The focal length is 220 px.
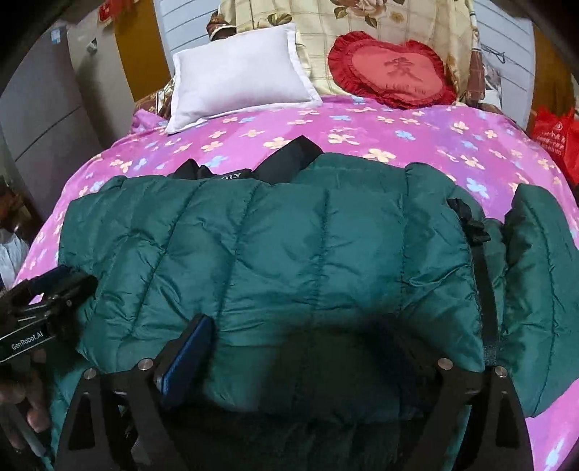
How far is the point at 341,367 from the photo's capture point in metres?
0.096

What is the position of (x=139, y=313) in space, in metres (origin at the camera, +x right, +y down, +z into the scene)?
(-0.101, 0.038, 0.120)

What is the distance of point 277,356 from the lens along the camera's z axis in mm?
103

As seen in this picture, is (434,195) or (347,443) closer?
(347,443)

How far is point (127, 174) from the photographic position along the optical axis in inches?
13.33

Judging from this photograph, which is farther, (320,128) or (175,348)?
(320,128)

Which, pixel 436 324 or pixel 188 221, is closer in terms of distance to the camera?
pixel 436 324

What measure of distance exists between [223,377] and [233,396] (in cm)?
1.1

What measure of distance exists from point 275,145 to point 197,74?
447mm

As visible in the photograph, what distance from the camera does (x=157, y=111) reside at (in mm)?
588

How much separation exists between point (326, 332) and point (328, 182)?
0.114 meters

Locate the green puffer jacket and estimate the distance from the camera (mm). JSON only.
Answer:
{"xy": [289, 253], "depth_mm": 130}

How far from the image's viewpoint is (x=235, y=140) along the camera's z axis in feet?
1.114

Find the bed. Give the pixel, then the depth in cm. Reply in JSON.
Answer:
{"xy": [398, 130], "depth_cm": 31.4}

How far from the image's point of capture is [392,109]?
17.74 inches

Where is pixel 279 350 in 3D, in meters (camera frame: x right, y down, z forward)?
(-0.006, 0.047, 0.105)

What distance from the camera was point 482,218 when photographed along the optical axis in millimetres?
124

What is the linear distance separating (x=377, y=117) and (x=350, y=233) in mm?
372

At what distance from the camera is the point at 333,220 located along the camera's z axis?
0.471 feet
